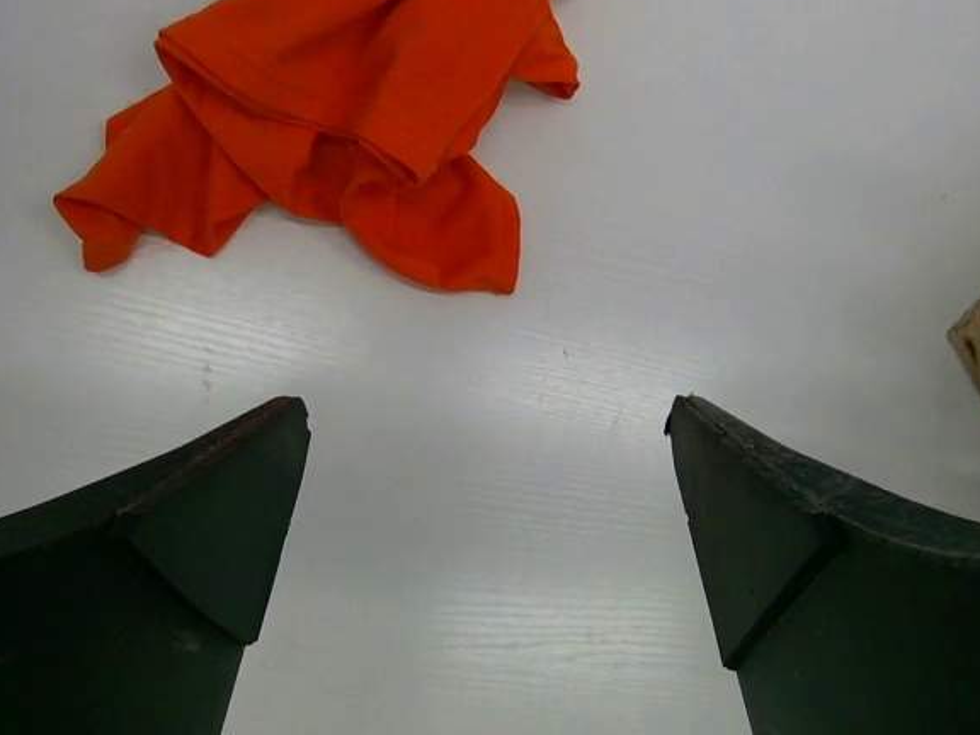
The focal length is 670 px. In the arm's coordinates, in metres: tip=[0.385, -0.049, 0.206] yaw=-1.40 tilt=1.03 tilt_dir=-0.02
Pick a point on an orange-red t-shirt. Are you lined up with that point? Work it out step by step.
Orange-red t-shirt: pixel (356, 91)
Spot straight below the gripper: (385, 411)
Gap right in the picture ≈ -0.022 m
Gap up in the picture ≈ 0.145 m
Picture right, in the arm's axes = (cos(yaw), sin(yaw)) = (cos(-1.40), sin(-1.40)) = (0.170, -0.985)
Picture up, in the arm's axes = (-sin(yaw), cos(yaw)) = (0.985, 0.170)
Move = gap right * picture right + gap up * picture up = -0.022 * (0.170, -0.985) + 0.145 * (0.985, 0.170) = (0.139, 0.046) m
Target = tip + move = (0.385, -0.049) + (0.139, 0.046) = (0.524, -0.003) m
Length of the move = sqrt(0.139^2 + 0.046^2) = 0.146 m
Lined up (within 0.02 m)? 0.146 >= 0.02, so no
